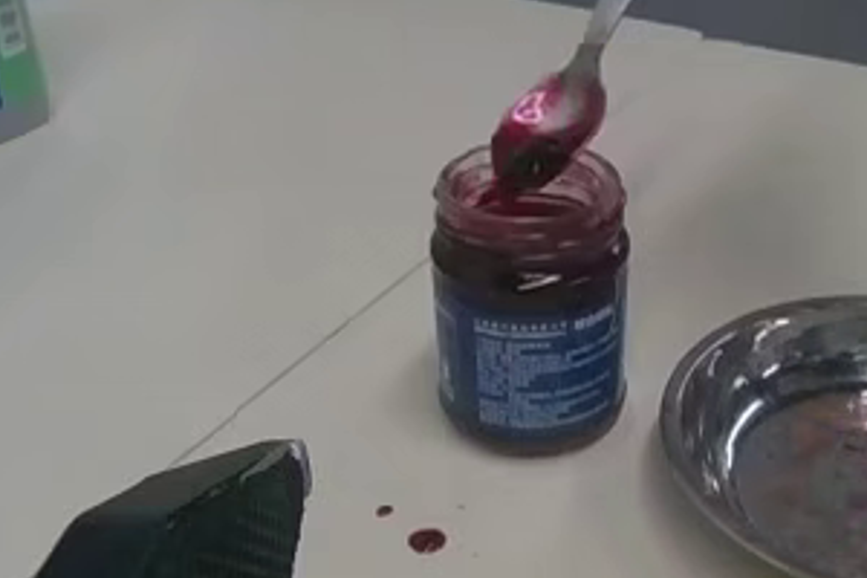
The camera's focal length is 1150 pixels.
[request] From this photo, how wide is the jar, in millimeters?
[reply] around 53 mm
